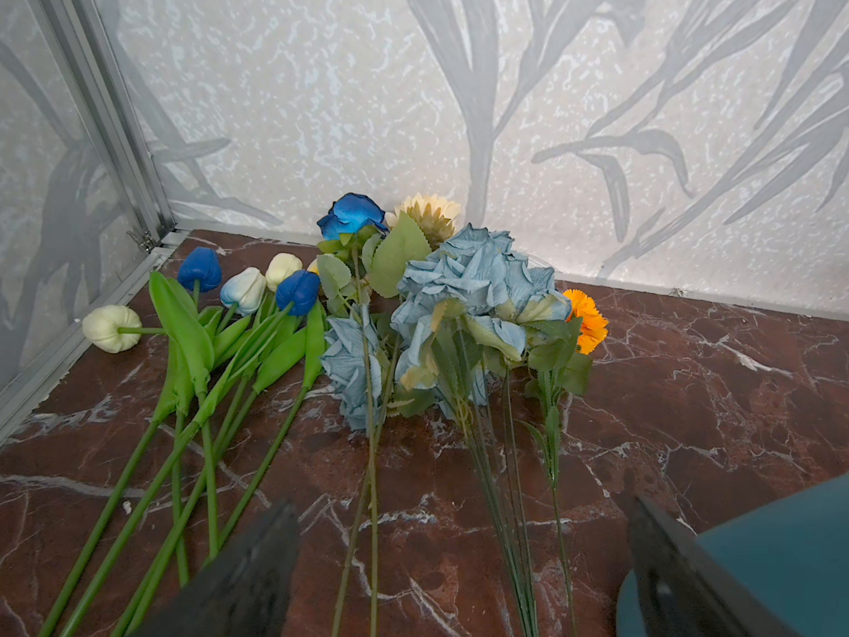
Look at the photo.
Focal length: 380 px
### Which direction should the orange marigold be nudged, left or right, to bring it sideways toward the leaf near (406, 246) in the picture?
left

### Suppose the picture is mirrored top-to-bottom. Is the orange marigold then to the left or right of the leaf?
right

